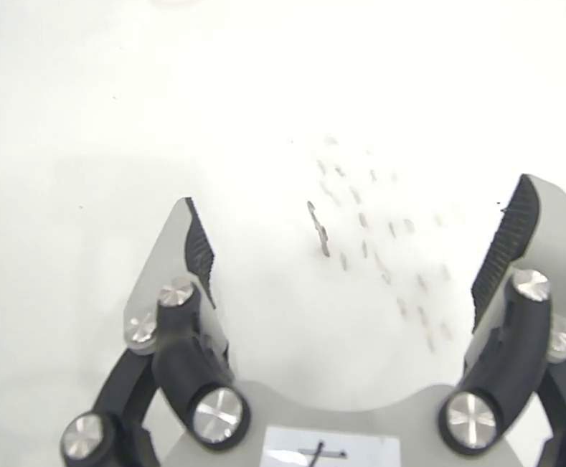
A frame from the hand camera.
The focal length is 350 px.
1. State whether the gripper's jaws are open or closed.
The gripper's jaws are open, with a wide gap between them.
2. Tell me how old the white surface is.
I can't tell the age of the white surface from a photo.
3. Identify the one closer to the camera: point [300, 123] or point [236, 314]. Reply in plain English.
That's point [236, 314].
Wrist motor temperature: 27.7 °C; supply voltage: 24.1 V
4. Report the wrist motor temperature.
27.7 °C
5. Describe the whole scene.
A grey and black two-fingered gripper is held over a plain white surface. Between and beyond its fingers are many small, faint greyish marks and one darker, thin, elongated mark or object.
